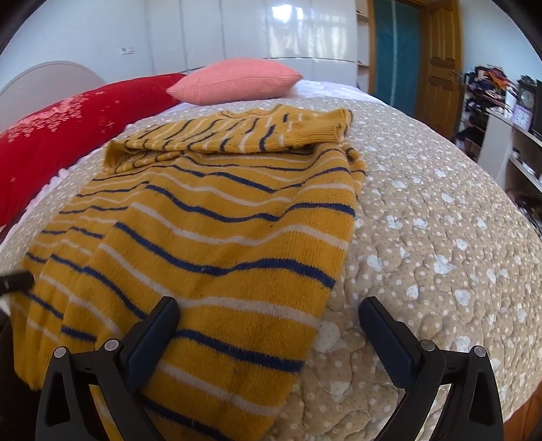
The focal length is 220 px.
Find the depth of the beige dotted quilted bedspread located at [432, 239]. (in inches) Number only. 5.0
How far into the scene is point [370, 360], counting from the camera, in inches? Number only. 3.1
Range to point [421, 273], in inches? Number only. 4.2
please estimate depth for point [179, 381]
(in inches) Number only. 2.5
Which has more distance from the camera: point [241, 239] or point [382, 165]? point [382, 165]
